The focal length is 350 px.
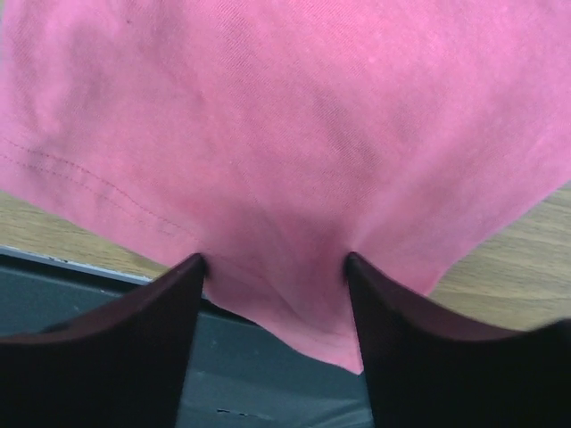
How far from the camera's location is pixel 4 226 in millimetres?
149

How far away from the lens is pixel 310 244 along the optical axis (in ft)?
0.475

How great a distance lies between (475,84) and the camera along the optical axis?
4.76 inches

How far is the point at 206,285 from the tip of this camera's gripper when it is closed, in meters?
0.033

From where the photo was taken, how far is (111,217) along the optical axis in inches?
5.76

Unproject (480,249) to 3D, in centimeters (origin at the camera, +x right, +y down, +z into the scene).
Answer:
(8.2, 1.4, 14.9)

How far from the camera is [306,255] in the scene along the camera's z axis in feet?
0.481

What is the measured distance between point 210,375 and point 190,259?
78mm

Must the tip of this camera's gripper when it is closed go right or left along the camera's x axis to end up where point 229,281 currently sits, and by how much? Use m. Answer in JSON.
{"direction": "left", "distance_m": 0.020}

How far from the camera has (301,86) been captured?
12.2 centimetres

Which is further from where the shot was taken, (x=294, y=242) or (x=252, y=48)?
(x=294, y=242)

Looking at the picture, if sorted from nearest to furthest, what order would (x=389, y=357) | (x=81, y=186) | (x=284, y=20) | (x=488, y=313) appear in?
(x=389, y=357)
(x=284, y=20)
(x=81, y=186)
(x=488, y=313)

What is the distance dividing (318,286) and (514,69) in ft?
0.358

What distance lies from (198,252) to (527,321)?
156mm

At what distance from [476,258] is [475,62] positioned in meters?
0.079

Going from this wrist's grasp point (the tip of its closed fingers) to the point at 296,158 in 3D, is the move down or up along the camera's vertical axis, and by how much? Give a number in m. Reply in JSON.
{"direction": "up", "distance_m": 0.041}

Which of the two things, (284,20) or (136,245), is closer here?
(284,20)

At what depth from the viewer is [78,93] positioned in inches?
4.96

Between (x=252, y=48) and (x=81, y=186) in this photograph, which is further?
(x=81, y=186)

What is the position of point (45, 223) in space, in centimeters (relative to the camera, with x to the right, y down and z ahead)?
(-10.4, 0.3, 14.8)

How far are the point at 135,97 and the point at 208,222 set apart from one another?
0.176 feet

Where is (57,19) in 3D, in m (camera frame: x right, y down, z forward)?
(-0.077, -0.066, 0.116)

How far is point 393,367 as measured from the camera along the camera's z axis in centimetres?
8.7

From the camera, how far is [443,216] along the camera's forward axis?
0.139 meters

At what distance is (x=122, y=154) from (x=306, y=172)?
0.234ft

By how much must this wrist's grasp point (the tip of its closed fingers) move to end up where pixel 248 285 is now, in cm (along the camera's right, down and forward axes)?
(-1.1, 1.1, 0.6)

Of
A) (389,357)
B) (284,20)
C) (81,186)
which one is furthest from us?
(81,186)
